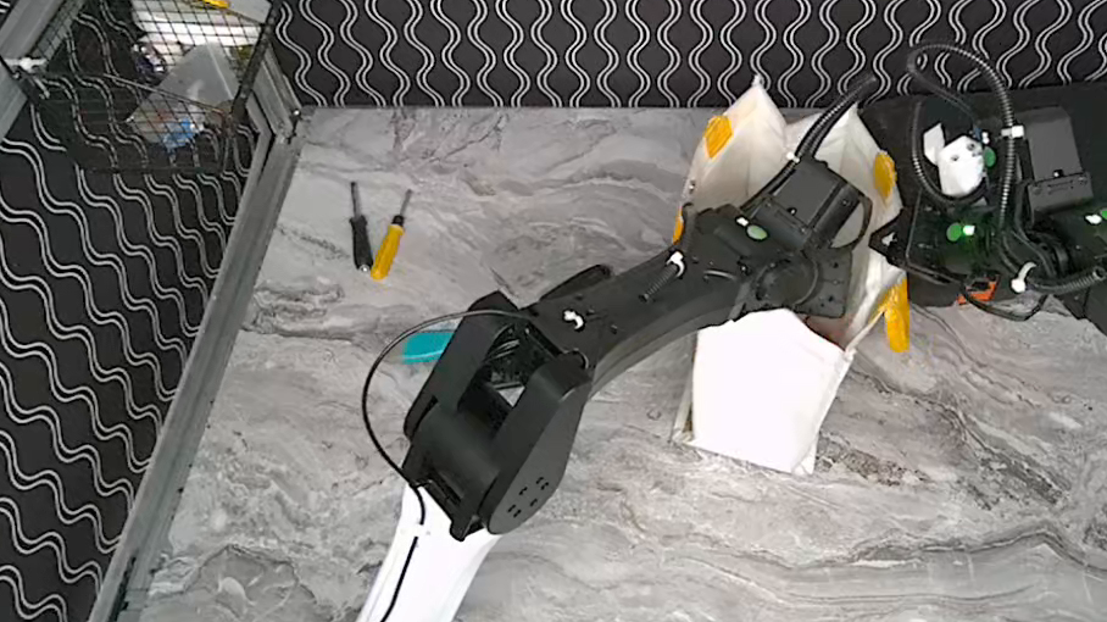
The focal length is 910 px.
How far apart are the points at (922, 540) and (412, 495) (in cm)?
51.7
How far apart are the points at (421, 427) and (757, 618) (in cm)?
42.1
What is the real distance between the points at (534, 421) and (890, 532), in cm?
49.0
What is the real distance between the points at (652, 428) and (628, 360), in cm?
36.1
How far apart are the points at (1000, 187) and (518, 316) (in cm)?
37.0
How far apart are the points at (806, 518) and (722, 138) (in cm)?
38.2
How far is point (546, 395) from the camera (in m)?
0.53
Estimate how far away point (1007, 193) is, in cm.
66.6
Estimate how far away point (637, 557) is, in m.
0.87
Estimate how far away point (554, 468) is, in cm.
57.0
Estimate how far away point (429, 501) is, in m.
0.58
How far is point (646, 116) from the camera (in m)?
1.25
